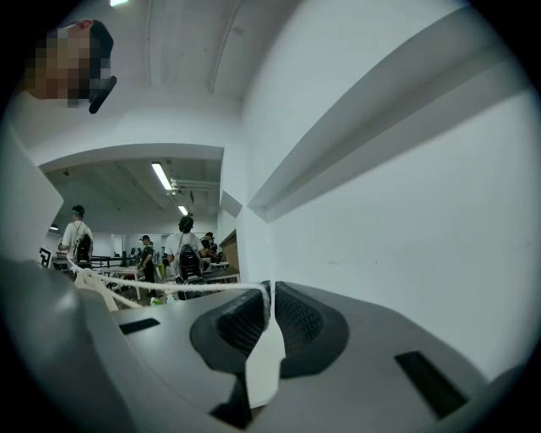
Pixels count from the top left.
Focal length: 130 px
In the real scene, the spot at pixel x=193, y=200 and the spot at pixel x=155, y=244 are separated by 3557 millimetres, point to point.
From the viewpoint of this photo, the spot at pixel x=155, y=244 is 4814 millimetres away.
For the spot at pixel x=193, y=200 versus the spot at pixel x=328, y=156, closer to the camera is the spot at pixel x=328, y=156.
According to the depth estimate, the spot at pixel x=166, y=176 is 2482 millimetres from the camera.
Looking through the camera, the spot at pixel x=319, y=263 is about 539 millimetres away.
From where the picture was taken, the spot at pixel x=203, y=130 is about 1114 millimetres away.
